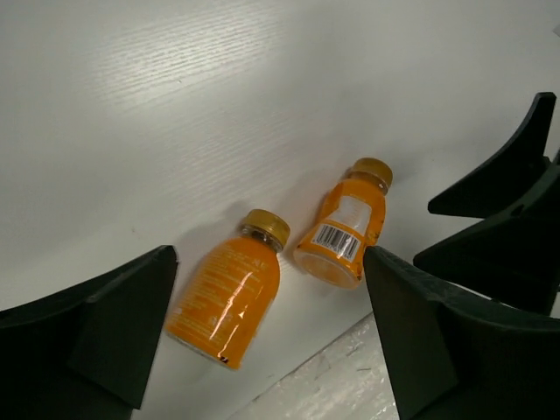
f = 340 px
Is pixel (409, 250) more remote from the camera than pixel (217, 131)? yes
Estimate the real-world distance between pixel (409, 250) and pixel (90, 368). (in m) 0.355
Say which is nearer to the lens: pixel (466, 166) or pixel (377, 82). pixel (377, 82)
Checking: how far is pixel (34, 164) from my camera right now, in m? 0.238
